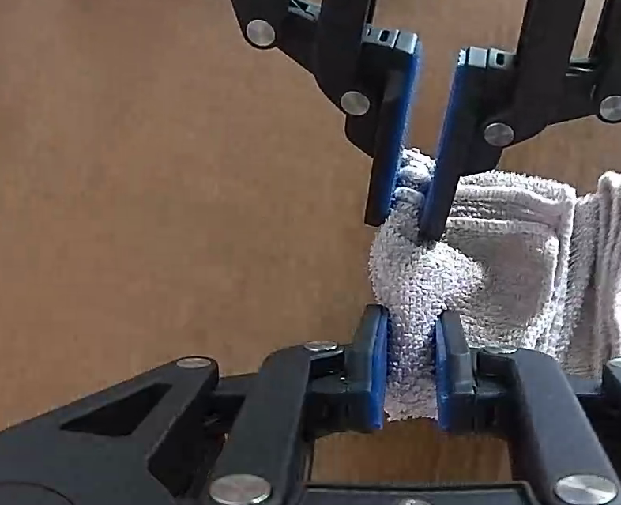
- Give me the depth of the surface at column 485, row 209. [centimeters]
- Around 15.6 cm.
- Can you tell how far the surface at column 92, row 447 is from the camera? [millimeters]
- 73 mm.
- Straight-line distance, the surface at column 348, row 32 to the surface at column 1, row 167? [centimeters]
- Estimated: 20.2 cm.
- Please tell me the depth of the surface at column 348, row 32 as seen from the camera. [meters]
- Estimated at 0.111 m.
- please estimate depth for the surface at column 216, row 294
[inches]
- 8.2 in, roughly.
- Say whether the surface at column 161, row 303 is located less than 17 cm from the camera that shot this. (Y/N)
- N
